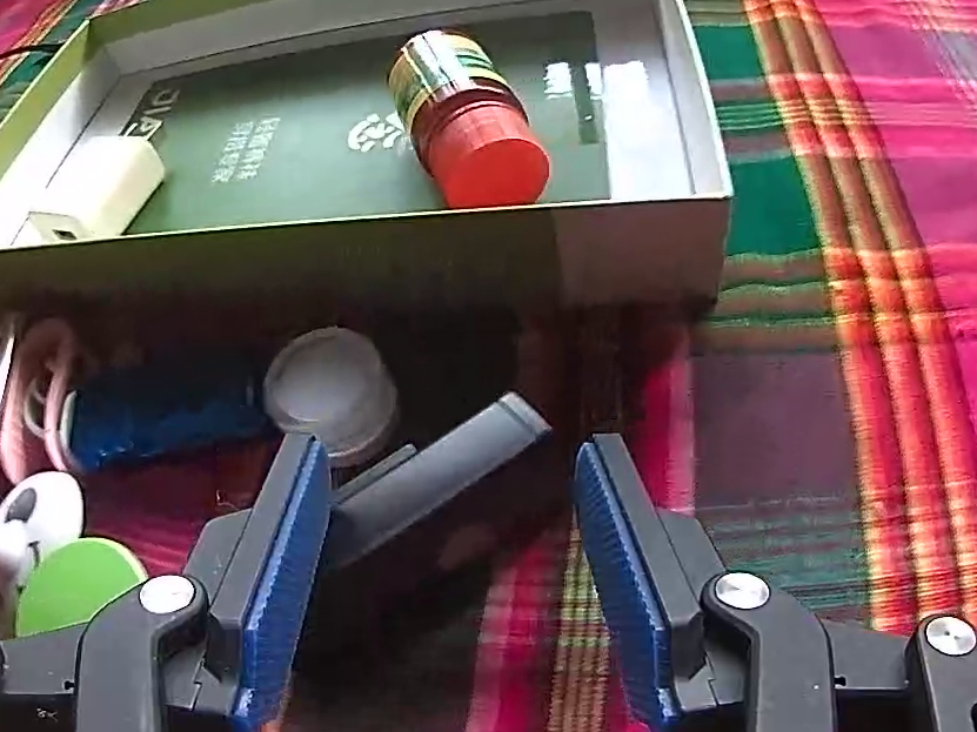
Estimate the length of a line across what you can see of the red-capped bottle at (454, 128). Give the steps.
Actual size ≈ 3.0 cm
Edge pixels: (415, 149), (517, 97)
Size in the image = √((517 - 415)² + (149 - 97)²) = 114 px
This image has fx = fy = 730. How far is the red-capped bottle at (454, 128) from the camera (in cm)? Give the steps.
Distance = focal length × actual size / size in the image = 730 × 3.0 / 114 = 19.2 cm
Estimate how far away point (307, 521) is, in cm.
10.2
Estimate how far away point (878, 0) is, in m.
0.234
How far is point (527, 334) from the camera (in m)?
0.170
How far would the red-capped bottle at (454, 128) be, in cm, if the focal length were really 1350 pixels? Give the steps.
Distance = focal length × actual size / size in the image = 1350 × 3.0 / 114 = 35.5 cm
